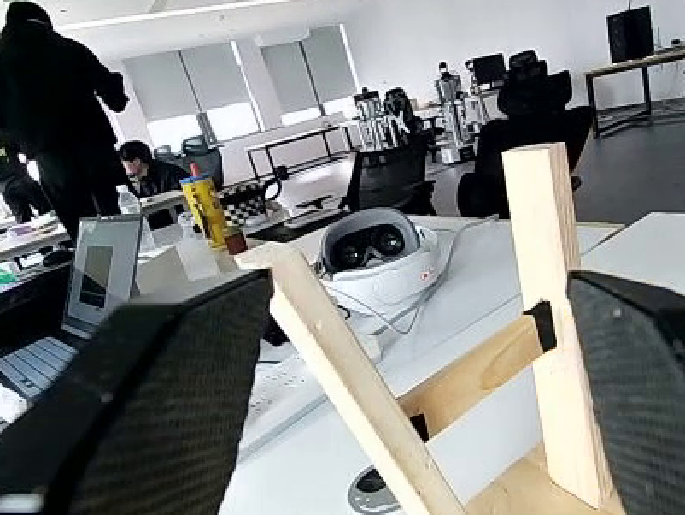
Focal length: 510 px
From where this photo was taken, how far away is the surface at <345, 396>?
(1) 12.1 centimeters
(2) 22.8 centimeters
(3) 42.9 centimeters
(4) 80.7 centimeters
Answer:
2
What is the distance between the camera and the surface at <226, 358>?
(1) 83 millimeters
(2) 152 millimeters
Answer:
1
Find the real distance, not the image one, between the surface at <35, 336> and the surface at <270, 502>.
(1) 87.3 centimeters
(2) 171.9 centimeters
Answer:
1
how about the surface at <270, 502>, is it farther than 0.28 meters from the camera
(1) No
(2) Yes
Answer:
2
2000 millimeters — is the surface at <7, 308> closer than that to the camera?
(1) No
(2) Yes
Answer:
2
